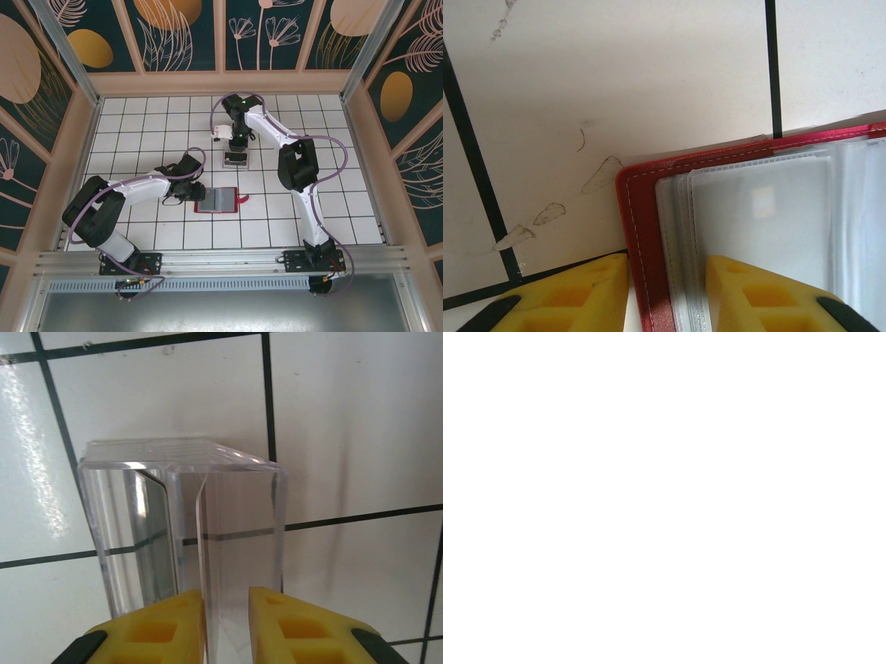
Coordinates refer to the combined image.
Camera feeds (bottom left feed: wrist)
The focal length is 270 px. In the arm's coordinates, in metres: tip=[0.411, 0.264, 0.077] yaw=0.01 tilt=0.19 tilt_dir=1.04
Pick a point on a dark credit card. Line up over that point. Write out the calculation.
Dark credit card: at (156, 539)
Going straight down, the gripper lands at: (215, 533)
Error right in the image: about -0.033 m
Error up in the image: about -0.003 m
Image right, in the arm's axes = (cos(yaw), sin(yaw)) = (cos(0.01), sin(0.01)) = (1.000, 0.010)
Image up, in the arm's axes = (-sin(yaw), cos(yaw)) = (-0.010, 1.000)
Move = error right * image right + error up * image up = -0.033 * (1.000, 0.010) + (-0.003) * (-0.010, 1.000) = (-0.033, -0.003) m
Target = tip + move = (0.411, 0.264) + (-0.033, -0.003) = (0.378, 0.261) m
Distance to move = sqrt((-0.033)^2 + (-0.003)^2) = 0.033 m
Lined up already (within 0.02 m)? 0.033 >= 0.02, so no
